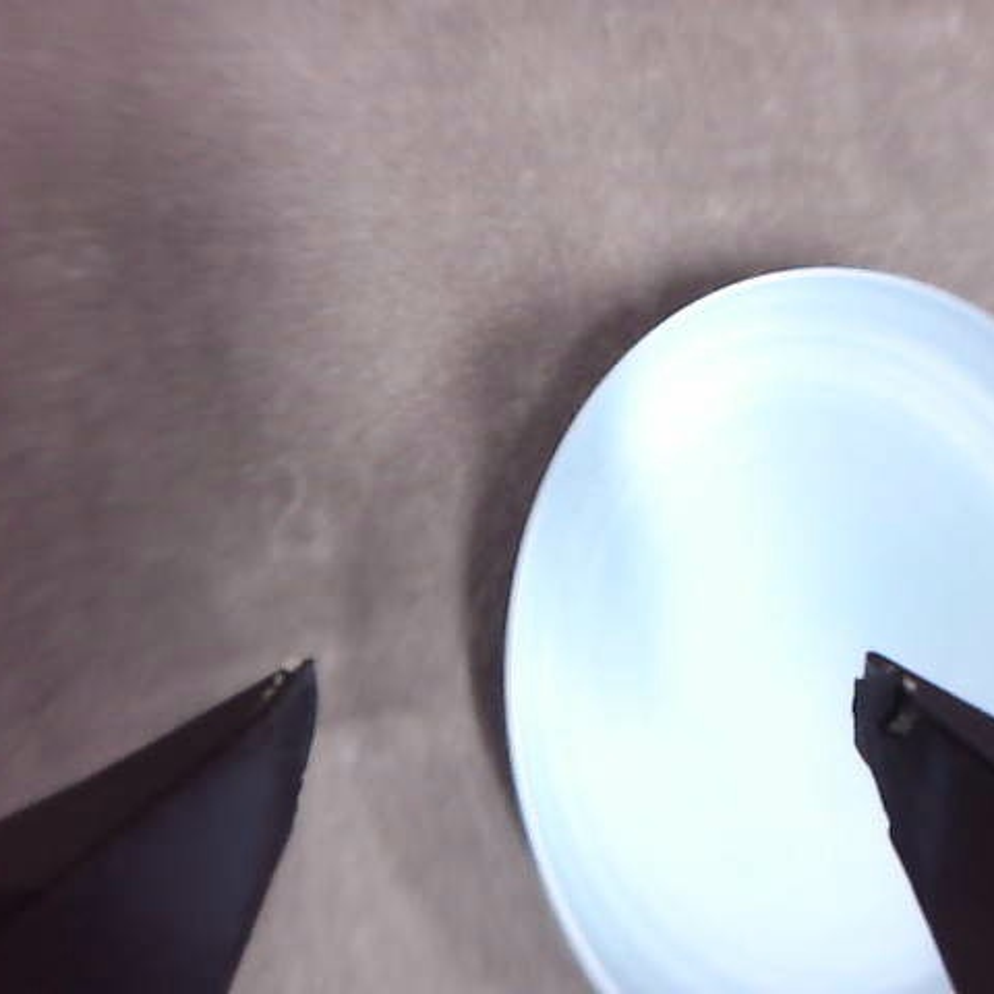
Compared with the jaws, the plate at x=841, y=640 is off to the right.
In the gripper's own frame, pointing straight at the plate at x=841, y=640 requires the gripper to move down.
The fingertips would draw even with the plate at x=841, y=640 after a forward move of 10.7 centimeters.
